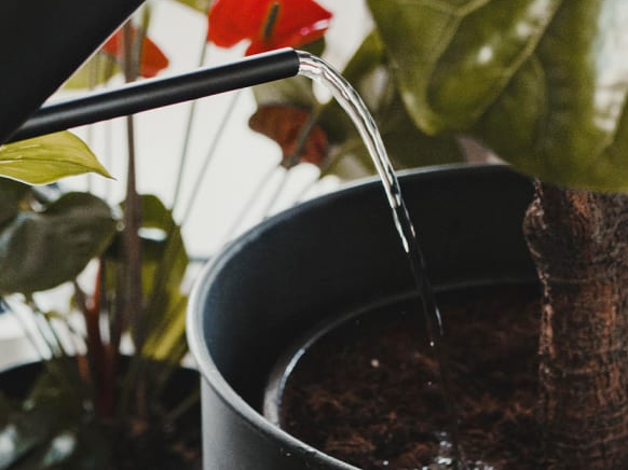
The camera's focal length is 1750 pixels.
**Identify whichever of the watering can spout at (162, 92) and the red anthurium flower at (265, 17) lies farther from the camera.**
The red anthurium flower is farther.

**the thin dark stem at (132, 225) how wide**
I'd say 0.9 centimetres.

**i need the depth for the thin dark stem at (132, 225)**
Around 122.2 centimetres.

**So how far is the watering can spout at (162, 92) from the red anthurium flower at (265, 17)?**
About 34.8 centimetres.

